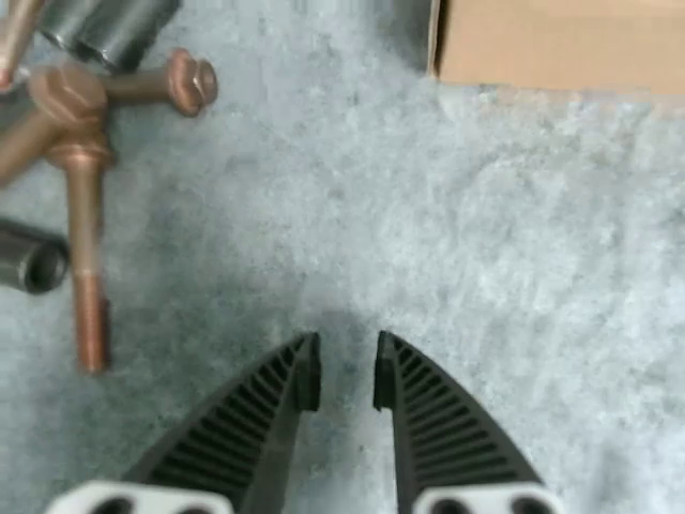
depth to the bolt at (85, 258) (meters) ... 0.142
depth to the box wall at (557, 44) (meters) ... 0.128
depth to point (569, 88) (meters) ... 0.147
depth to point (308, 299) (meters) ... 0.141
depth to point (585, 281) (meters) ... 0.134
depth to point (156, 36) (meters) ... 0.162
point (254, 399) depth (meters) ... 0.100
